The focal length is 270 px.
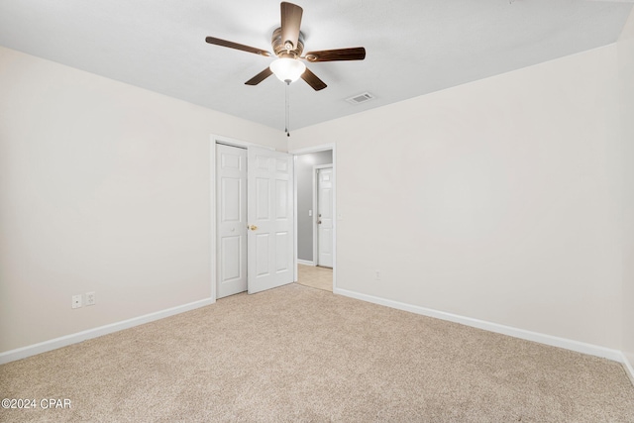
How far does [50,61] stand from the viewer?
94.9 inches

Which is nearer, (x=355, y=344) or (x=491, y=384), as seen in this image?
(x=491, y=384)

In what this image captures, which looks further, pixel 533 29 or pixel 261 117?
pixel 261 117

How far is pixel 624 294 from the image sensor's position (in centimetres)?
207

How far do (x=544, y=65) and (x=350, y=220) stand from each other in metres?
2.57

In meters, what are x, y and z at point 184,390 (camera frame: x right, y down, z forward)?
(-0.90, 1.22, 1.83)

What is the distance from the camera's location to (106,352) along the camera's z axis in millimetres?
2338

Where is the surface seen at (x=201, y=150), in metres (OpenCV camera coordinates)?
(-1.50, -0.80, 3.50)

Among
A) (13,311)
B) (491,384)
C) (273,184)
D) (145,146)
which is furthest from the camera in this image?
(273,184)

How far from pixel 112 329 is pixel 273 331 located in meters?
1.63

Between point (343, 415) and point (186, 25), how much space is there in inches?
111

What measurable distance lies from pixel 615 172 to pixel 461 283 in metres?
1.57

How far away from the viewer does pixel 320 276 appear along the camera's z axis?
4.98 m

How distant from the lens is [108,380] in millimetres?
1938

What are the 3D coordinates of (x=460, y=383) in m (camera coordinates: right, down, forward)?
(1.00, 1.21, 1.88)

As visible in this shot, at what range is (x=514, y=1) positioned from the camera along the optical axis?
173cm

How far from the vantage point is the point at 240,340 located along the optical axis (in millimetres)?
2543

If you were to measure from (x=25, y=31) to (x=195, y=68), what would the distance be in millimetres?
1161

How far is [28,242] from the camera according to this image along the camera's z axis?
2301 mm

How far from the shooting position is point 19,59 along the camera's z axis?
2264mm

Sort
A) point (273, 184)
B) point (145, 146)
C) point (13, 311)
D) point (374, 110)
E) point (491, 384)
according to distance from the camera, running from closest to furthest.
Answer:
point (491, 384) → point (13, 311) → point (145, 146) → point (374, 110) → point (273, 184)

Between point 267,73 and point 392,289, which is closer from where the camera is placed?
point 267,73

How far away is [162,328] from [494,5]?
394 cm
